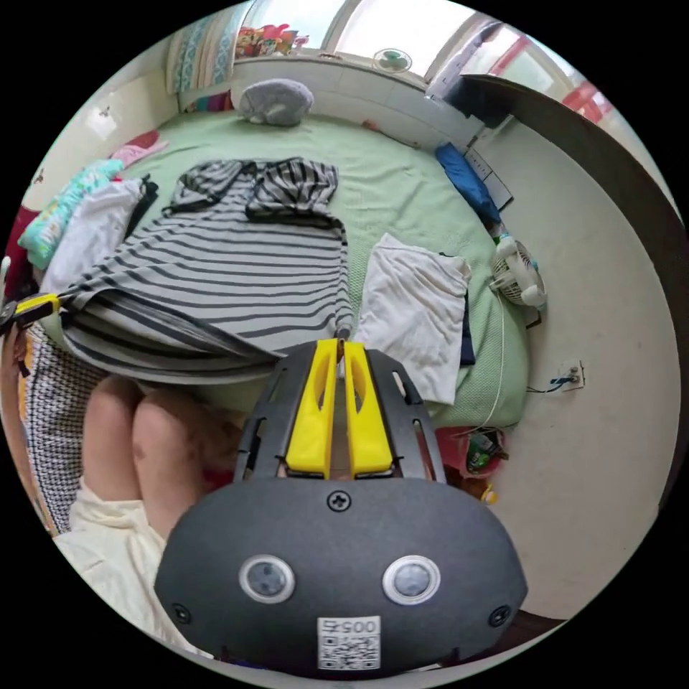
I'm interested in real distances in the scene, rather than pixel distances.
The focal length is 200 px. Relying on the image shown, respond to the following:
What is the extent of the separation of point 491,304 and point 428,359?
319 mm

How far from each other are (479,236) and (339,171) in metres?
0.546

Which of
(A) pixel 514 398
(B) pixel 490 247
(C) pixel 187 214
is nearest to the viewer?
(C) pixel 187 214

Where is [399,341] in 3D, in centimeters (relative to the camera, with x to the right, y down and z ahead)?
(9.6, -1.3, 35.7)

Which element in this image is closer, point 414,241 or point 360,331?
point 360,331

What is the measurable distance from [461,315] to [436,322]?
77mm

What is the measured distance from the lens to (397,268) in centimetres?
38.1

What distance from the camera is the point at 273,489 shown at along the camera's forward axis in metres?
0.046

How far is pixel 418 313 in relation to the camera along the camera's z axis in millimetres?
376

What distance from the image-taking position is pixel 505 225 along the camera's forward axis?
0.647 m

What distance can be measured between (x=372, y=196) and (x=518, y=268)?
1.525 feet

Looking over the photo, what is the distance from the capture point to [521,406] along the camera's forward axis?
1.543 ft

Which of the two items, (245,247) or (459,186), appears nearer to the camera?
(245,247)

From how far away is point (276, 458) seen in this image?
60mm

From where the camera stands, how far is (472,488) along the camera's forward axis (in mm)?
575

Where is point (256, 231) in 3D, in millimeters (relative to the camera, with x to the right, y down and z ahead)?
(-186, -243, 350)

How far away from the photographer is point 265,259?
34.0 cm

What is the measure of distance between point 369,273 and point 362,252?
0.062 metres

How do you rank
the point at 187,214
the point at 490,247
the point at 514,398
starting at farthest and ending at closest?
the point at 490,247
the point at 514,398
the point at 187,214

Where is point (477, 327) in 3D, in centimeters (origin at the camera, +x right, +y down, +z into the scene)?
(32.6, -5.3, 43.6)

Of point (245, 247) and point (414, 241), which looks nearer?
point (245, 247)

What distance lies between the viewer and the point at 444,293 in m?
0.402

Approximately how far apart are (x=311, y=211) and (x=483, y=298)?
497 mm
